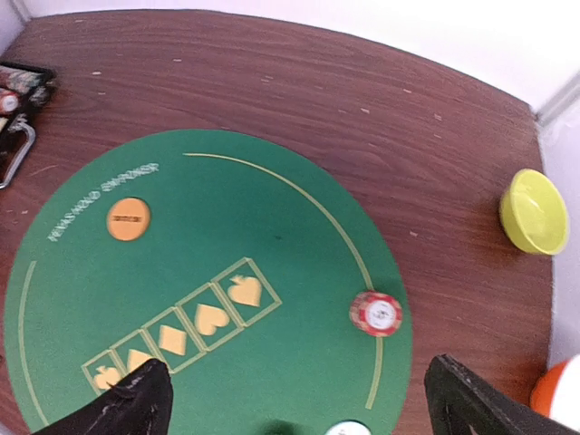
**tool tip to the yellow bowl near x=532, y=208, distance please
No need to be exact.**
Roughly 17 inches.

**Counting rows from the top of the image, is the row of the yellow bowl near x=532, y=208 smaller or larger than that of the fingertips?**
Smaller.

